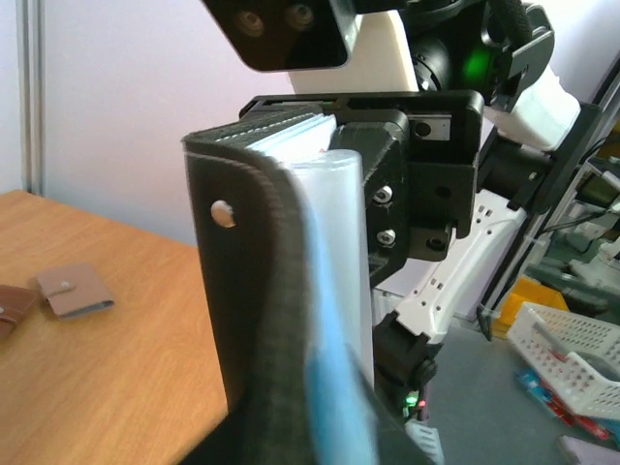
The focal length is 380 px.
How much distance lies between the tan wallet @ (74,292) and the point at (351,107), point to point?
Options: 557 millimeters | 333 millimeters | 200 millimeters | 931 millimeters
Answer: 557 millimeters
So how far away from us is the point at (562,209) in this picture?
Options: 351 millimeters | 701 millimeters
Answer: 701 millimeters
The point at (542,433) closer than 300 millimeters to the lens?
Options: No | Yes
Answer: No
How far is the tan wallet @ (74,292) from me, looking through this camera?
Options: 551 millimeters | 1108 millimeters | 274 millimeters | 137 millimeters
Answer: 551 millimeters
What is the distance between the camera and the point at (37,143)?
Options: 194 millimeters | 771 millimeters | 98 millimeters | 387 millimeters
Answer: 771 millimeters
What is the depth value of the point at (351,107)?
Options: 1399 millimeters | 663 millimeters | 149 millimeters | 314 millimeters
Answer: 149 millimeters
